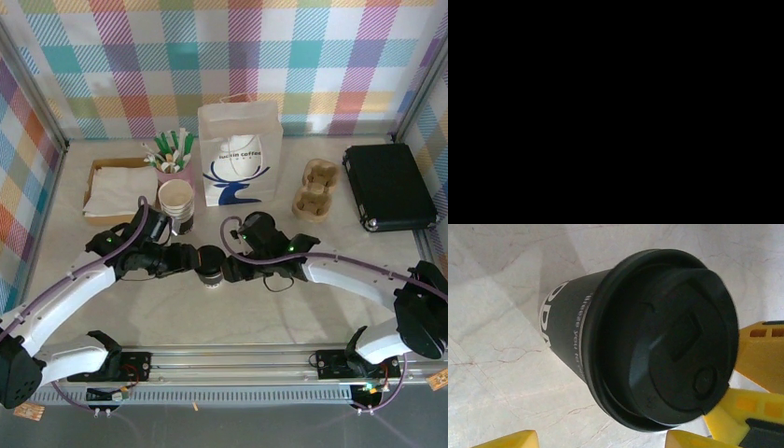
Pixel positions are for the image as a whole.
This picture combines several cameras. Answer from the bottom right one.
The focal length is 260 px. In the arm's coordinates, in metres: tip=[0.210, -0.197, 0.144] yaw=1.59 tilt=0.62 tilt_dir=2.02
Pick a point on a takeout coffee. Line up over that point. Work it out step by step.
Takeout coffee: pixel (669, 333)
Going straight down, the gripper lands at: (510, 363)
Offset right in the picture ≈ 0.037 m
Offset up in the picture ≈ 0.036 m
Picture right, in the arm's axes = (cos(yaw), sin(yaw)) = (cos(1.59), sin(1.59)) = (-0.019, 1.000)
Picture up, in the arm's axes = (-sin(yaw), cos(yaw)) = (-1.000, -0.019)
Move = offset right * picture right + offset up * picture up = 0.037 * (-0.019, 1.000) + 0.036 * (-1.000, -0.019) = (-0.037, 0.036) m
Target = tip + move = (0.210, -0.197) + (-0.037, 0.036) = (0.173, -0.161) m
Length of the move = sqrt((-0.037)^2 + 0.036^2) = 0.052 m
Lined up already (within 0.02 m)? 0.052 >= 0.02, so no
